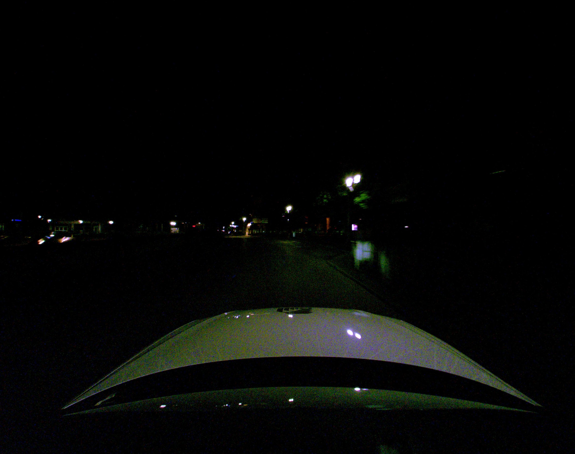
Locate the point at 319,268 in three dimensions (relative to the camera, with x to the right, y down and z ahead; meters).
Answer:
(1.04, 1.58, 8.03)

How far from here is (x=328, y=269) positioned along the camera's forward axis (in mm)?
7730

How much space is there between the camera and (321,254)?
39.2 ft

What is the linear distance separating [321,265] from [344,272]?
1842mm

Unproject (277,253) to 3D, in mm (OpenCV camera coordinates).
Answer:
(-880, 1674, 13105)

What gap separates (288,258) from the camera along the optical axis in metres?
11.0

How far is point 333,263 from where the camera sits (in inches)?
335

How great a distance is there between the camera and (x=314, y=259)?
1037cm

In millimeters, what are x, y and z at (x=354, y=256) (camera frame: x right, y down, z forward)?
(2664, 1273, 9143)

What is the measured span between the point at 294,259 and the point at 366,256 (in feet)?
10.9

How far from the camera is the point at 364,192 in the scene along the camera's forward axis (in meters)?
18.5

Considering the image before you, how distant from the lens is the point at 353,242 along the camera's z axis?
30.4 ft

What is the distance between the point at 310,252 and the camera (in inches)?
530

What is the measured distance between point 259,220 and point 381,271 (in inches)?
1862

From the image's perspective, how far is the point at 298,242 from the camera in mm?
22637
